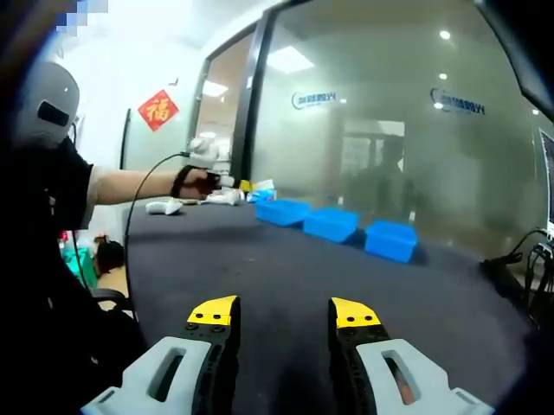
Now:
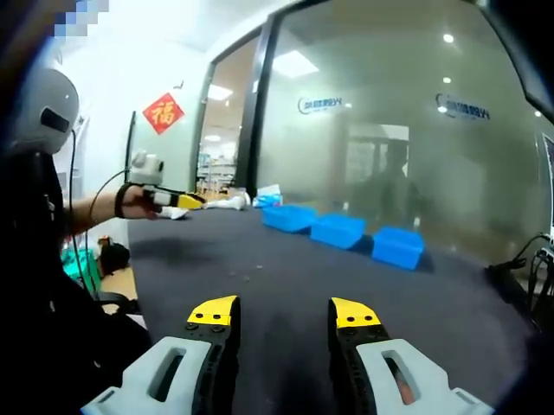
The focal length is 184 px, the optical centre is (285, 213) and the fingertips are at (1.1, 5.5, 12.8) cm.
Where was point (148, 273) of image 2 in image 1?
[145, 269]
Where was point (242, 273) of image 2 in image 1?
[235, 266]
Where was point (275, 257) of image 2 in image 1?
[269, 251]
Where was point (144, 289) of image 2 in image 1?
[142, 285]
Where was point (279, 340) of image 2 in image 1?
[277, 337]
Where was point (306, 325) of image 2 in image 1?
[302, 320]
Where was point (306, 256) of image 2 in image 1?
[300, 250]
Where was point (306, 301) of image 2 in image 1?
[303, 297]
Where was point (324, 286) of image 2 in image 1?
[318, 281]
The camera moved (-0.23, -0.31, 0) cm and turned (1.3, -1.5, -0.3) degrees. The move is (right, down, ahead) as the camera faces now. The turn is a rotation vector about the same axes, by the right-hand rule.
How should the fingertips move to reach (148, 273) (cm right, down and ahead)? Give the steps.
Match in image 1: (145, 269)
Lens distortion: too large to triangulate
Depth by eye ≈ 21.9 cm
Right of the camera ≈ -21.6 cm
Down from the camera ≈ 9.4 cm
From the fingertips = (right, down, depth) − fingertips = (-21.6, 9.4, 21.9) − (1.1, 5.5, 12.8) = (-22.7, 3.9, 9.1) cm
Would the fingertips close on that exact spot? no
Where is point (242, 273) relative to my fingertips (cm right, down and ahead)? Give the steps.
Match in image 1: (235, 266)
Lens distortion: small
Without the rotation = (235, 266) rotated by (-1.3, 1.5, 0.3) degrees = (240, 270)
Parallax in y = 270 − 273 = -3 px, too small to triangulate
Depth by eye ≈ 27.9 cm
Right of the camera ≈ -6.8 cm
Down from the camera ≈ 9.7 cm
From the fingertips = (right, down, depth) − fingertips = (-6.8, 9.7, 27.9) − (1.1, 5.5, 12.8) = (-7.9, 4.2, 15.1) cm
Would the fingertips close on that exact spot? no
